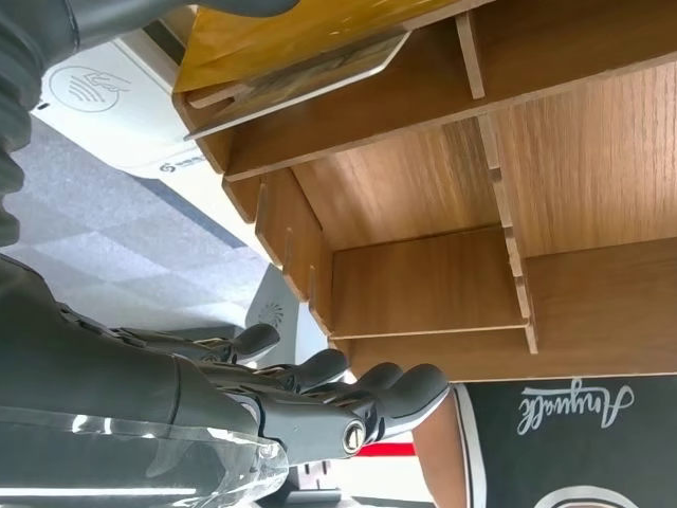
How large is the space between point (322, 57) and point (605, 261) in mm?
159

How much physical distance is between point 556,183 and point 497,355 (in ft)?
0.26

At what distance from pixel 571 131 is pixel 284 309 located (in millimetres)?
1116

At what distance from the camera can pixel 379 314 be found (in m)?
0.22

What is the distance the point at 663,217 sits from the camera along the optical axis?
19.6cm

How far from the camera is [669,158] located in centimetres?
18.0

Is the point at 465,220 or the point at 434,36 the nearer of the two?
the point at 434,36

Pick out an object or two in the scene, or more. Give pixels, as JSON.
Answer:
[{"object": "white card reader", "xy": [106, 101]}]

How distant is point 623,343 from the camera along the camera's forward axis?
0.19 meters

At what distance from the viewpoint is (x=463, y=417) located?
0.81m

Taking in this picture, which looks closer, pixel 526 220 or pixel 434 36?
pixel 434 36

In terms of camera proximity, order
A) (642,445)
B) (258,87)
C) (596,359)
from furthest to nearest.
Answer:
(642,445), (596,359), (258,87)

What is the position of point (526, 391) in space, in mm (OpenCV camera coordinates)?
(316, 231, 771)

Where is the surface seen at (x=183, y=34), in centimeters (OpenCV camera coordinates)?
(-7.0, -9.9, 20.3)

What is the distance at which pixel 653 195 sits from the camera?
19.1 centimetres

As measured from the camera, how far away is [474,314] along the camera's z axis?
0.649 feet

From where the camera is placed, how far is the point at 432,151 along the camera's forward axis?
0.20 metres

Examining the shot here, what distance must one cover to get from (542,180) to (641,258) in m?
0.06
